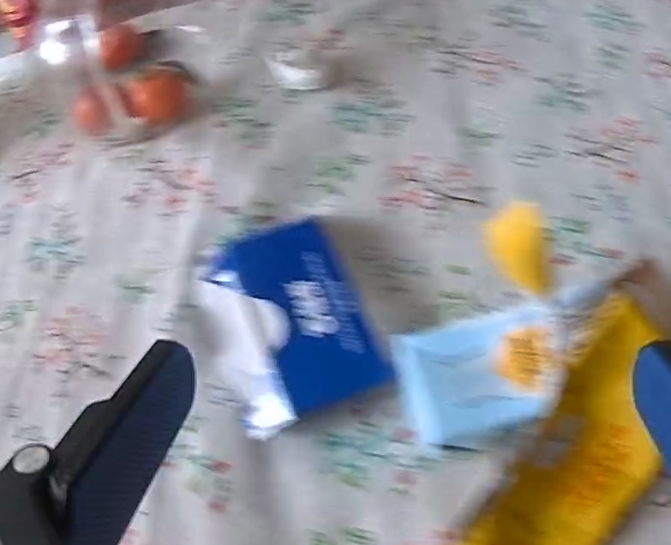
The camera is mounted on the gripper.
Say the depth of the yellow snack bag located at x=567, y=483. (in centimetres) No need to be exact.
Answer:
I'd estimate 18 cm.
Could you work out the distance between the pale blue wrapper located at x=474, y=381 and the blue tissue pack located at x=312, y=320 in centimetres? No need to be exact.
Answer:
8 cm
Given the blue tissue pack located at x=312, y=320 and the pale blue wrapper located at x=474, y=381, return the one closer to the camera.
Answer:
Closer: the pale blue wrapper
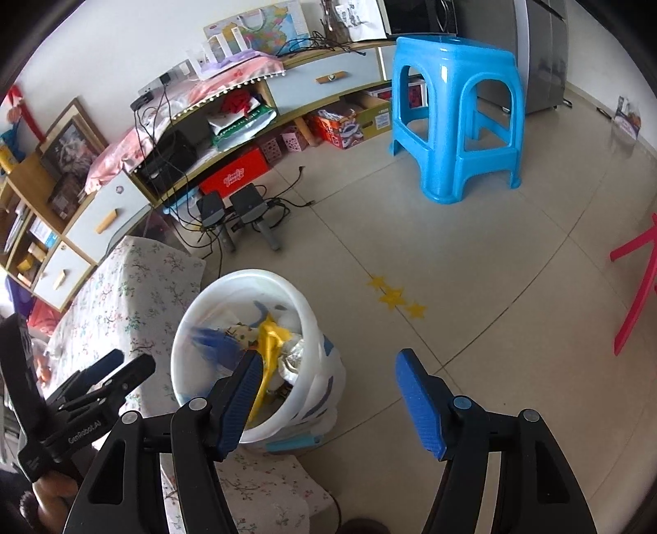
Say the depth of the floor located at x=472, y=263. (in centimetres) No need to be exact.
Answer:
I'd estimate 55 cm.
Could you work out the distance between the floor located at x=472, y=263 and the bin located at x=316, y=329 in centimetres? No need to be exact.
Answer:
50 cm
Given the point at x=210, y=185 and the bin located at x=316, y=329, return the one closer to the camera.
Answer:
Closer: the bin located at x=316, y=329
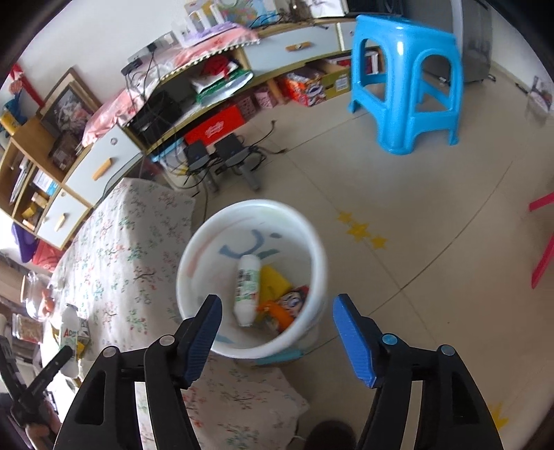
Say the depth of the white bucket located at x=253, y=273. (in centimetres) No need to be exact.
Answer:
I'd estimate 34 cm.
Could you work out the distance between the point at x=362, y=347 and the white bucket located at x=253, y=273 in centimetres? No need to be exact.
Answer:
28 cm
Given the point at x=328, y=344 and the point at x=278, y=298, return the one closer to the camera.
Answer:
Closer: the point at x=278, y=298
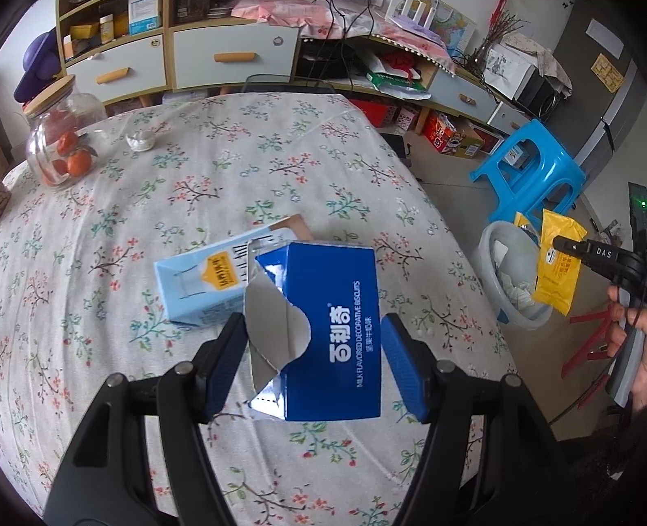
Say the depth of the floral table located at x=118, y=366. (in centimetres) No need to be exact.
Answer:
I'd estimate 13 cm.
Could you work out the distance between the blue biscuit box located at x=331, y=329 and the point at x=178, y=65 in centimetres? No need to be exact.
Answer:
82 cm
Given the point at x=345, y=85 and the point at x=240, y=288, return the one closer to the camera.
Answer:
Closer: the point at x=240, y=288
